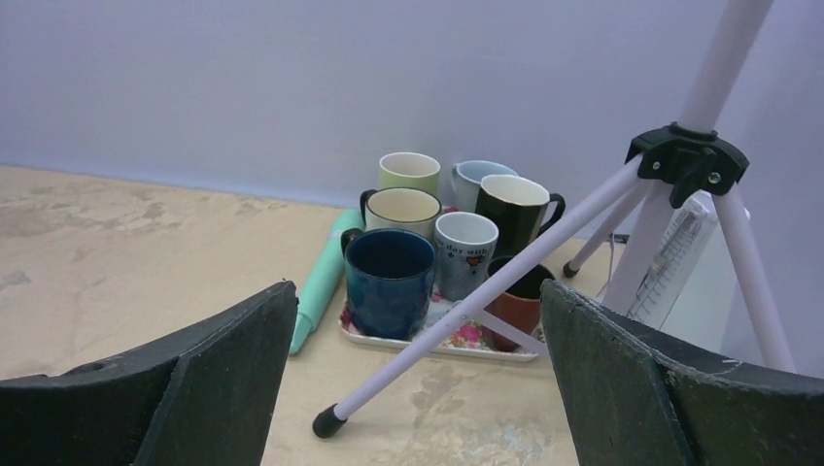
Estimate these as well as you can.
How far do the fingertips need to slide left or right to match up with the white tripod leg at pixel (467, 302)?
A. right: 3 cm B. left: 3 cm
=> A.
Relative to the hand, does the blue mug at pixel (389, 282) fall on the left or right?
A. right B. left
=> B.
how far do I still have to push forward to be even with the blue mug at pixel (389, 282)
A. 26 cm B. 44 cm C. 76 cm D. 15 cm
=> D.
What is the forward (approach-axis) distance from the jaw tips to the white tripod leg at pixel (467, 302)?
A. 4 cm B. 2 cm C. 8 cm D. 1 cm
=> C.
